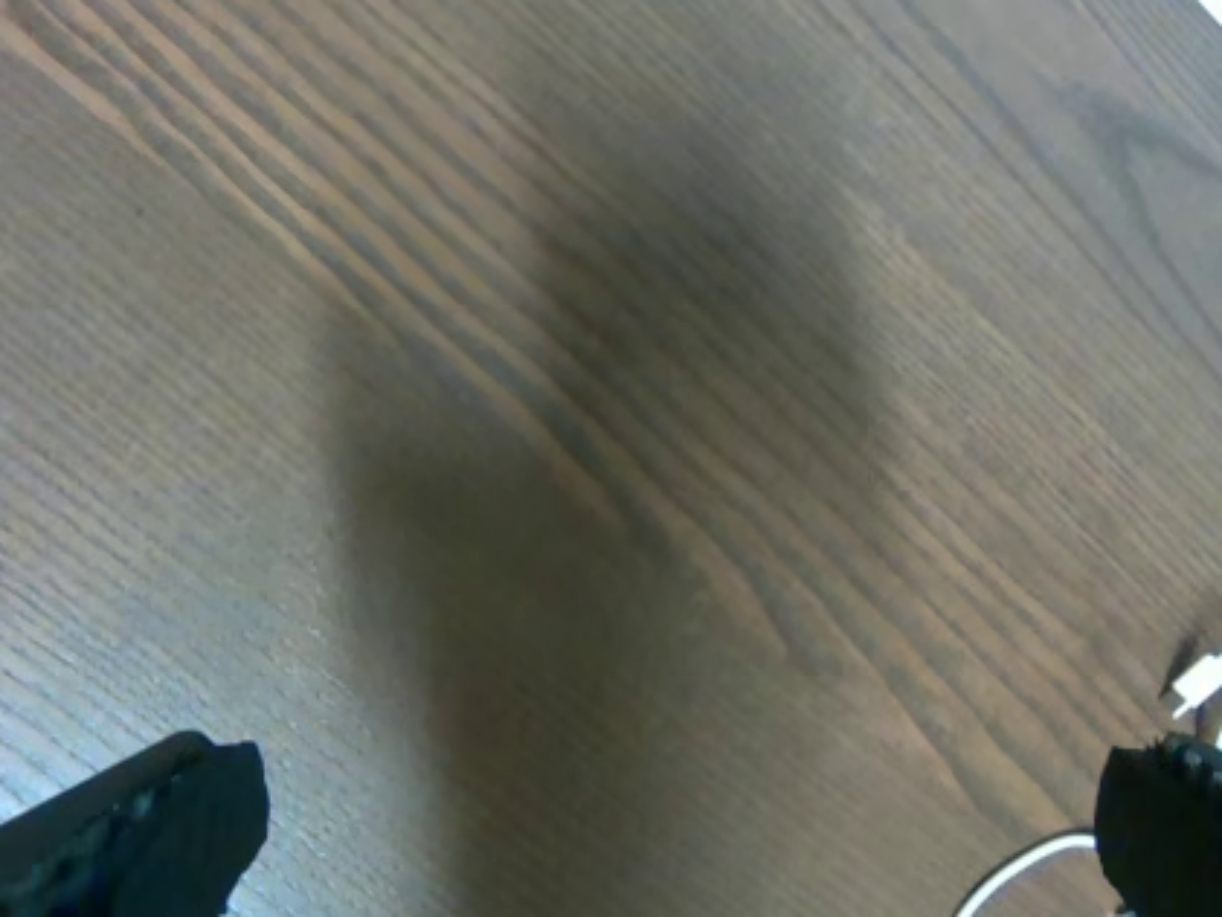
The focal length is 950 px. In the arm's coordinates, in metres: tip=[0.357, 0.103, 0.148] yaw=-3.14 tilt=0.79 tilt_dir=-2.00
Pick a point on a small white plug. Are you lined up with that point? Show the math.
Small white plug: at (1208, 674)
Spot straight below the gripper: (440, 728)
Offset right in the picture ≈ 0.265 m
Offset up in the picture ≈ 0.018 m
Picture right, in the arm's axes = (cos(yaw), sin(yaw)) = (cos(-3.14), sin(-3.14)) = (-1.000, -0.002)
Picture up, in the arm's axes = (-sin(yaw), cos(yaw)) = (0.002, -1.000)
Move = offset right × picture right + offset up × picture up = 0.265 × (-1.000, -0.002) + 0.018 × (0.002, -1.000) = (-0.265, -0.019) m
New position = tip + move = (0.357, 0.103) + (-0.265, -0.019) = (0.092, 0.084) m
Distance to move = √((-0.265)² + (-0.019)²) = 0.266 m
Lined up (within 0.02 m)? 0.266 ≥ 0.02, so no
